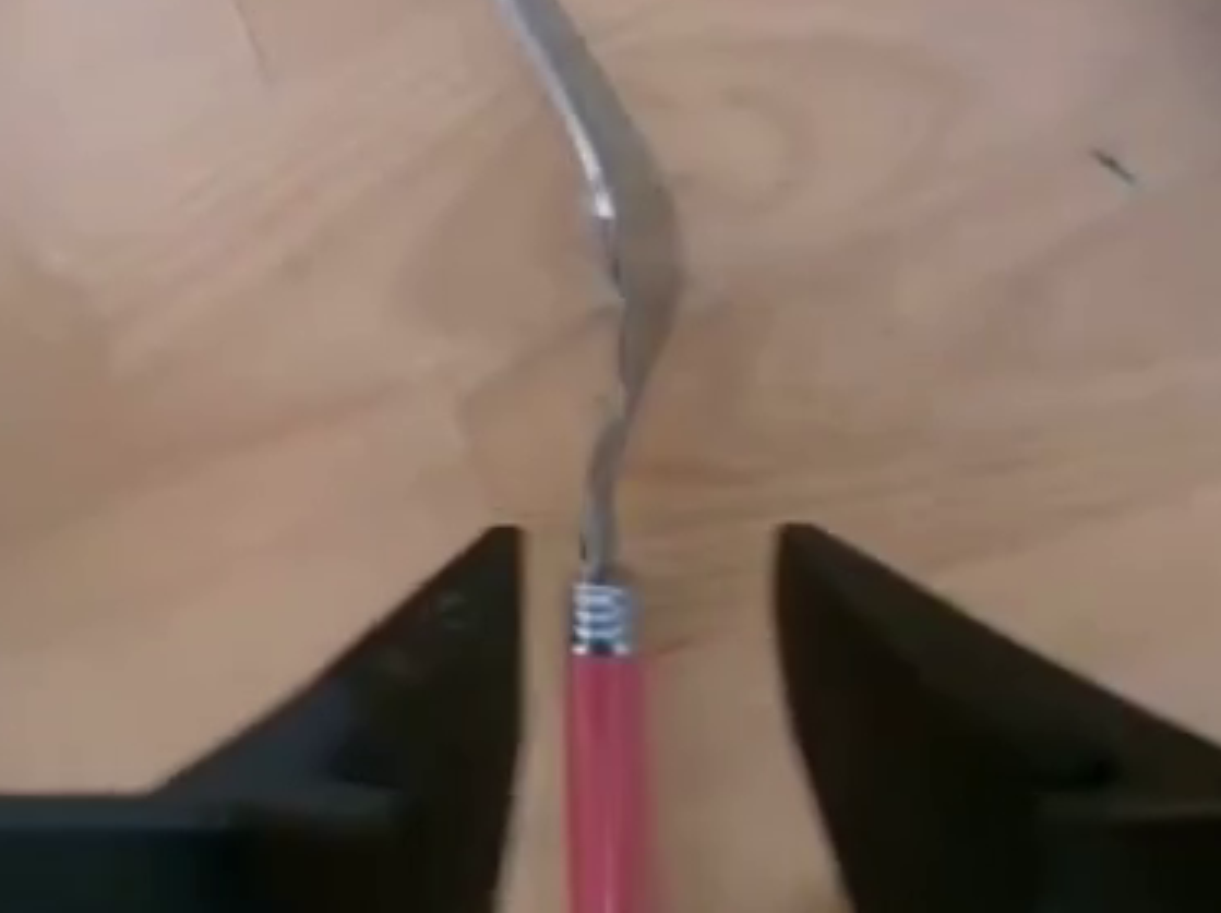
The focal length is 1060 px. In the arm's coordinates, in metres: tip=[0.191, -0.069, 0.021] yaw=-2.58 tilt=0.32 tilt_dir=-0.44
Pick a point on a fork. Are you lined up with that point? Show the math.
Fork: at (607, 623)
Going straight down, the gripper lands at: (666, 509)
Gap right in the image ≈ -0.008 m
Gap up in the image ≈ -0.015 m
Image right, in the arm's axes = (cos(yaw), sin(yaw)) = (cos(-2.58), sin(-2.58)) = (-0.846, -0.533)
Image up, in the arm's axes = (-sin(yaw), cos(yaw)) = (0.533, -0.846)
Move = gap right × image right + gap up × image up = -0.008 × (-0.846, -0.533) + (-0.015) × (0.533, -0.846) = (-0.001, 0.017) m
Goal = tip + move = (0.191, -0.069) + (-0.001, 0.017) = (0.190, -0.052) m
Distance to move = √((-0.001)² + 0.017²) = 0.017 m
Lined up (within 0.02 m)? 0.017 < 0.02, so yes
